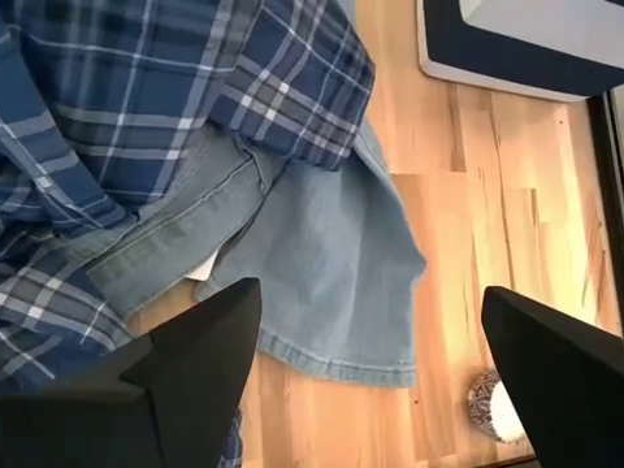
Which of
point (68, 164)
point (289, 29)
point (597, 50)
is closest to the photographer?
point (68, 164)

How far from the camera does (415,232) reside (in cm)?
40.4

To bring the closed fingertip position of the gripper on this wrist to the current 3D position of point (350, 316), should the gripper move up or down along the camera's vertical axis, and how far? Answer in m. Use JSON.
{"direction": "down", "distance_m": 0.053}

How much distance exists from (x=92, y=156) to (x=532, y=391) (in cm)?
18.3

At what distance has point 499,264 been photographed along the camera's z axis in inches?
16.76

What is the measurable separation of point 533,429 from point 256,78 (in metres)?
0.213

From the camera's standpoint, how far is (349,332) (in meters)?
0.365

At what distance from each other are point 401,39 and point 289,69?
23.3 cm

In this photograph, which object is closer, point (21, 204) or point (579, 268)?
point (21, 204)

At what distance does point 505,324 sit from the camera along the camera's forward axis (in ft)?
0.301

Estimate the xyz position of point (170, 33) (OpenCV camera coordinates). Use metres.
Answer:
(-0.052, -0.075, 0.158)

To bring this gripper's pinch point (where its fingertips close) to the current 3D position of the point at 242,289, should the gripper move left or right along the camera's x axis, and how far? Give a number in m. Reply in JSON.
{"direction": "left", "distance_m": 0.032}

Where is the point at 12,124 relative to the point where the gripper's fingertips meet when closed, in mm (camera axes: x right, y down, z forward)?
(-119, -57, 40)

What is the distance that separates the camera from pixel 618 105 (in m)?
0.516

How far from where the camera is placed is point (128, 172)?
0.199 m

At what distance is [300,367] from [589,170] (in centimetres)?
40.2

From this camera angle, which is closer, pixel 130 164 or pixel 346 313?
pixel 130 164

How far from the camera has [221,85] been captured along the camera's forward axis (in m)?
0.187

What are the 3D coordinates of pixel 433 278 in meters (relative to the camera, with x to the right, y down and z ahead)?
(0.118, 0.044, 0.403)

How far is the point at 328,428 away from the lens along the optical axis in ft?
1.178

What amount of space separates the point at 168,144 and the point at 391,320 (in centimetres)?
24.7

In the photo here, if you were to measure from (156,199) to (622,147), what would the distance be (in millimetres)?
507

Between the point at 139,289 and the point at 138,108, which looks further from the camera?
the point at 139,289

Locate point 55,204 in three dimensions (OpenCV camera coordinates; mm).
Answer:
(-117, -13, 196)

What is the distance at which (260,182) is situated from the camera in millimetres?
329

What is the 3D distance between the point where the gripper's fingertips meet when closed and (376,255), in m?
0.259

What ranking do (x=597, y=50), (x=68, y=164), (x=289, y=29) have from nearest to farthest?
(x=68, y=164)
(x=289, y=29)
(x=597, y=50)
